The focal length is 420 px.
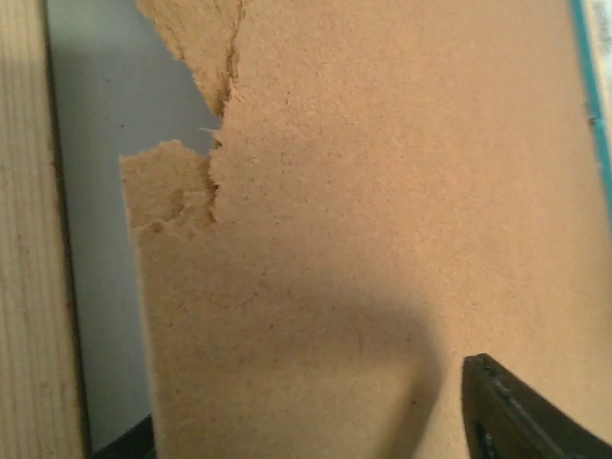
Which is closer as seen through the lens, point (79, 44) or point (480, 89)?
point (79, 44)

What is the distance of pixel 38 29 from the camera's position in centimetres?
10.0

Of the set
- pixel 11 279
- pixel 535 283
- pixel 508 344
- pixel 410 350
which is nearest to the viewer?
pixel 11 279

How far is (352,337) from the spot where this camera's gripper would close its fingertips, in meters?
0.010

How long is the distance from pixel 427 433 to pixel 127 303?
8.2cm

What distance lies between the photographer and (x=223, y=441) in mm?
69

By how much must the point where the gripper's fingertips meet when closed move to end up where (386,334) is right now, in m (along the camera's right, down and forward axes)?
(0.010, -0.007, 0.012)

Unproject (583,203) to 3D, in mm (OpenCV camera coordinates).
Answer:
(165, -16, 229)

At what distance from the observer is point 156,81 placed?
11.2 cm

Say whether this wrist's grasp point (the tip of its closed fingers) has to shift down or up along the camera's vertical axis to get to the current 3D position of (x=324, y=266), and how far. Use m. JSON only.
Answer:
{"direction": "up", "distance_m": 0.026}

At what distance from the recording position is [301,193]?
0.093 meters

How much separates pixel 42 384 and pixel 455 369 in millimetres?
104

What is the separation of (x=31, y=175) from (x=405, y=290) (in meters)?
0.092

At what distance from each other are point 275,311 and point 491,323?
0.094 m

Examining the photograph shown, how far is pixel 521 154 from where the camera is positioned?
0.183m

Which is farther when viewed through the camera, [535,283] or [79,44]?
[535,283]

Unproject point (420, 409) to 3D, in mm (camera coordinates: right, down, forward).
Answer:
(30, 47, 105)

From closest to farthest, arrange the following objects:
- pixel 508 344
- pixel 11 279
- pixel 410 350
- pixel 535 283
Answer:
1. pixel 11 279
2. pixel 410 350
3. pixel 508 344
4. pixel 535 283

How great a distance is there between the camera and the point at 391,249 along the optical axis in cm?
11.3

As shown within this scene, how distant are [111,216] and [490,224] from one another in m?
0.126

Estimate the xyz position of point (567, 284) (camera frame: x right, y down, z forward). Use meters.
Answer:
(0.127, 0.027, 0.189)

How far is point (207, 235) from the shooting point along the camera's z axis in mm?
72

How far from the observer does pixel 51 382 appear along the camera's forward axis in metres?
0.086

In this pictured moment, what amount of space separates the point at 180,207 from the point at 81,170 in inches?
1.59

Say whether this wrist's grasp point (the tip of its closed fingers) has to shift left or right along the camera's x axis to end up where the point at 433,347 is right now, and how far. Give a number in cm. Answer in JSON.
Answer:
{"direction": "right", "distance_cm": 2.5}

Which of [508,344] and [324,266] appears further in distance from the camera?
[508,344]

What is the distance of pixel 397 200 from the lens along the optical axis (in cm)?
11.7
